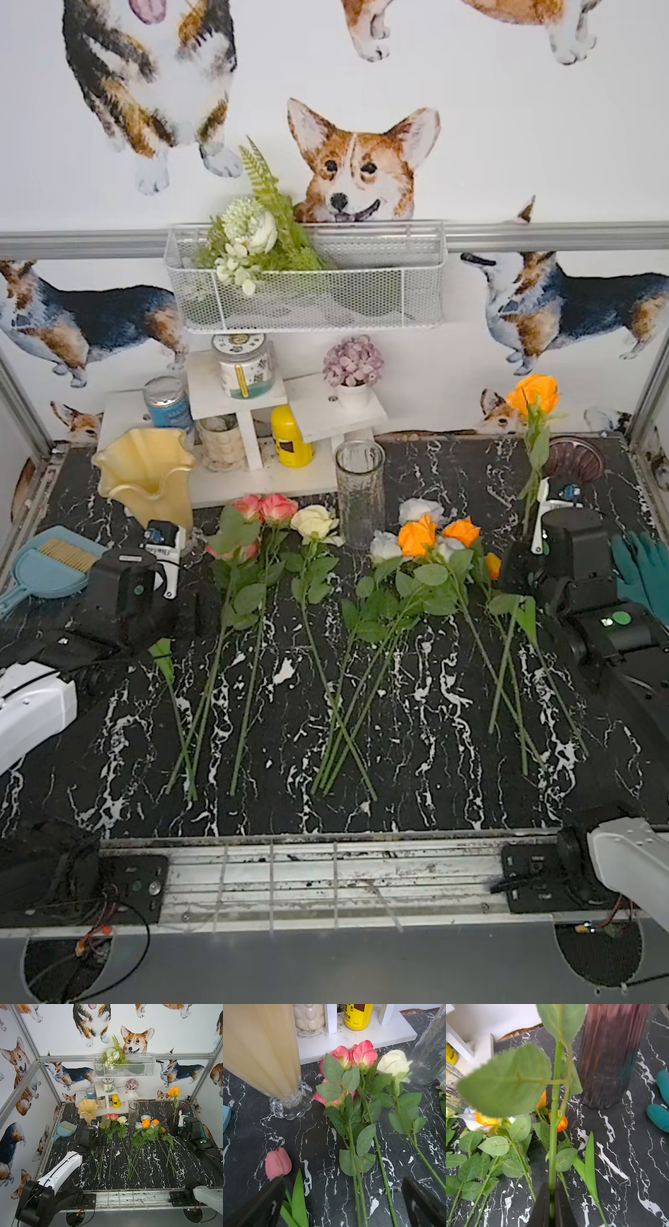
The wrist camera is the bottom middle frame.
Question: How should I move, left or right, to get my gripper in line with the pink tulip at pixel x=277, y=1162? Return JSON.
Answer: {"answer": "left"}

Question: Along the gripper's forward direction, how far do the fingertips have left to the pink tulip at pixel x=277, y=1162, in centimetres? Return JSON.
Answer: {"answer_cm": 7.6}

